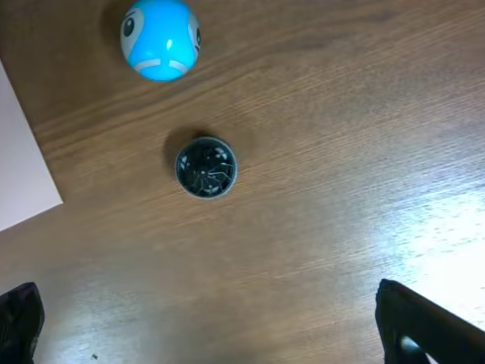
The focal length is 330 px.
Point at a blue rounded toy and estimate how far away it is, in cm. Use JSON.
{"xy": [159, 31], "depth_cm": 22.4}
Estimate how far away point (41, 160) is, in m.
0.32
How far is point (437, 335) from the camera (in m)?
0.07
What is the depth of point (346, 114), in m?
0.27
